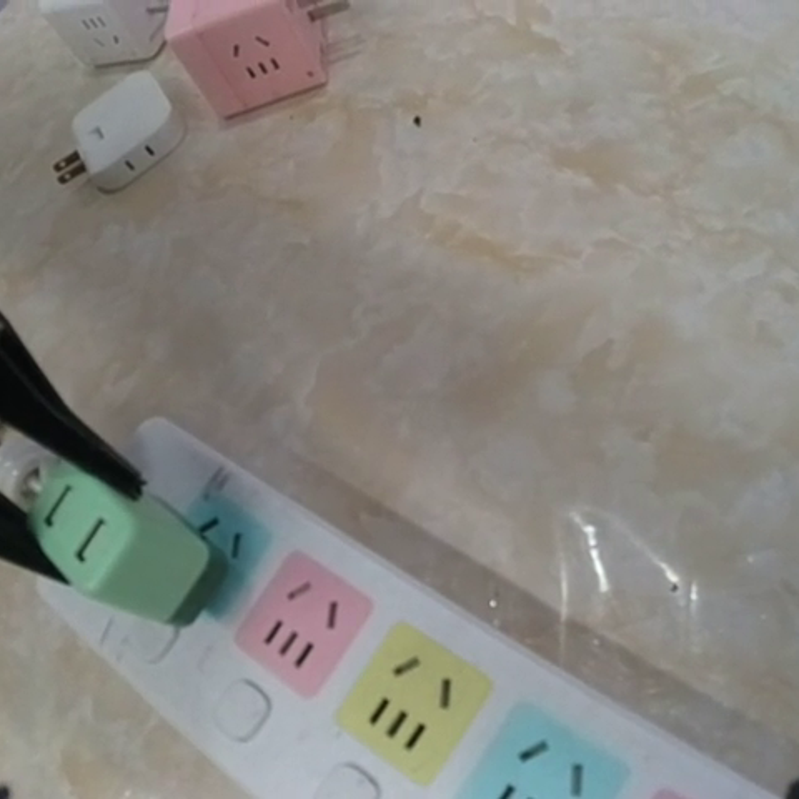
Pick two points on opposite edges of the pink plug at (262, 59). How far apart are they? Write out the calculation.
Real span: about 6.9 cm
Opposite edges: (180, 59), (325, 59)
Apparent span = 325 - 180 = 145 px
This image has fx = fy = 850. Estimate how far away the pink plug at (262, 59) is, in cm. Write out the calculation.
Distance from the camera = focal length * real span / apparent span = 850 * 6.9 / 145 = 40.4 cm
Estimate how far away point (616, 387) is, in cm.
27.6
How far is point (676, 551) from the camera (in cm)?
24.5
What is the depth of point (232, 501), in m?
0.27
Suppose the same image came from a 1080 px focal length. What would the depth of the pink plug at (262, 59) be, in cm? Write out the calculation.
Distance from the camera = focal length * real span / apparent span = 1080 * 6.9 / 145 = 51.4 cm
